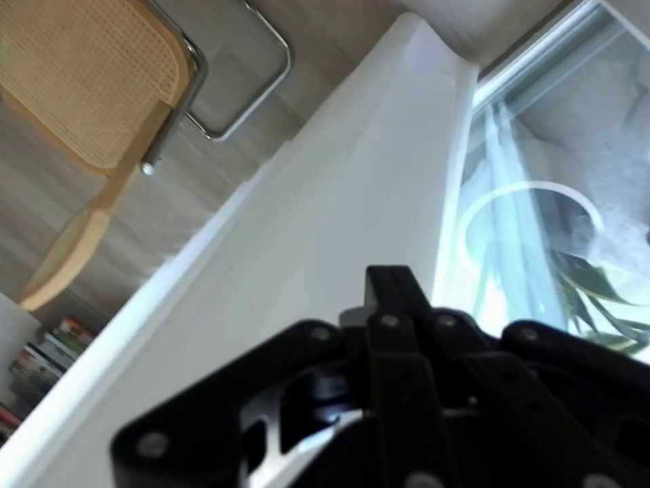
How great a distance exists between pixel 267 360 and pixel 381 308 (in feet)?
0.134

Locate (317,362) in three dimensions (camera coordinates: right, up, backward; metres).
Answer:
(-0.002, -0.027, -0.113)

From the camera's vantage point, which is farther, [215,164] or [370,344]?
[215,164]

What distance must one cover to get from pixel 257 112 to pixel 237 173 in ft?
0.729

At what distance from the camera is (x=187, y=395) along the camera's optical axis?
9.6 cm

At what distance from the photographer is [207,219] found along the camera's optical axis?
5.595ft

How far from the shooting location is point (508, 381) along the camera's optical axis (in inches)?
3.84

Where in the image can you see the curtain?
[334, 204]

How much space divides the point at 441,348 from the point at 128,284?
2.037 metres

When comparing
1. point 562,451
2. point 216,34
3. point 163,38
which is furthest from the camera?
point 216,34

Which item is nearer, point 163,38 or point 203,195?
point 163,38

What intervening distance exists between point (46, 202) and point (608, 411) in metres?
2.142

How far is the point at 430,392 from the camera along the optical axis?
0.094 metres

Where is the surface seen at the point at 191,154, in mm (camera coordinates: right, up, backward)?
(-429, 287, -1578)

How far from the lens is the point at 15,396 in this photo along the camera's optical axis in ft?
6.083

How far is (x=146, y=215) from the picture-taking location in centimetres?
176.5

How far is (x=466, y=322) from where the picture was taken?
0.423ft

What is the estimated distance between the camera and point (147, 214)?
5.773ft
